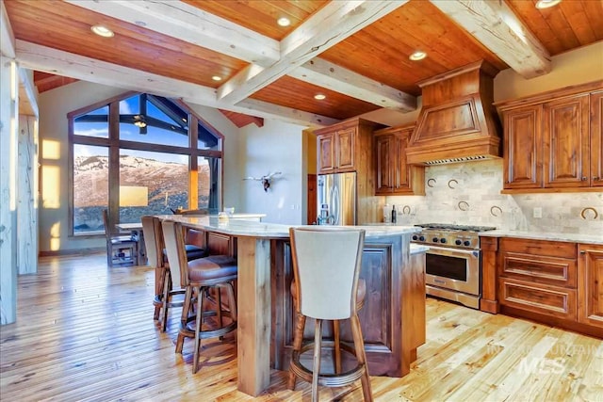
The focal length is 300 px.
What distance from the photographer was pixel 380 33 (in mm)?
2832

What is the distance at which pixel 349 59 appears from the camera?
3359mm

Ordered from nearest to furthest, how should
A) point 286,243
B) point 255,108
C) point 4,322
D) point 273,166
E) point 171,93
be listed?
point 286,243 < point 4,322 < point 171,93 < point 255,108 < point 273,166

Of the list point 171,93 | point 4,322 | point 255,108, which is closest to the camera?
point 4,322

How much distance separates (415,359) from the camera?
7.54ft

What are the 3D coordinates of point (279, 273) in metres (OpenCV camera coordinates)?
(-0.15, 0.50, 2.11)

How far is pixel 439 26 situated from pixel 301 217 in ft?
15.7

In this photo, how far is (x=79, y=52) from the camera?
10.5ft

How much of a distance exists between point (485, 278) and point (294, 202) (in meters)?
4.44

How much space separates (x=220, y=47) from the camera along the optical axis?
275 centimetres

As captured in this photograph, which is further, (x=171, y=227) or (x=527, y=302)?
(x=527, y=302)

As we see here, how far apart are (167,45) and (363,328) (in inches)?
126

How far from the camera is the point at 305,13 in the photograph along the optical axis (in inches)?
99.3

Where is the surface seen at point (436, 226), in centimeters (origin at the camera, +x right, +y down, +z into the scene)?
(176, 33, 393)

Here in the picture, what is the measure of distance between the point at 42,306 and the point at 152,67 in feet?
9.87

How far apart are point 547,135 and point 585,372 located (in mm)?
2150

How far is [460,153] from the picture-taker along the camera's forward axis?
11.5 feet

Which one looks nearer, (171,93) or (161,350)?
(161,350)

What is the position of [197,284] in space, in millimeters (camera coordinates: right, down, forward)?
(-743, 599, 2160)

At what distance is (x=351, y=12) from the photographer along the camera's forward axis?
2230 millimetres

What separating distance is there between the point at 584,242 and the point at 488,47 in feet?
6.35

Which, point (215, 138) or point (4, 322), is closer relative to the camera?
point (4, 322)

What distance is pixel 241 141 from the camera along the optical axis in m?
9.29
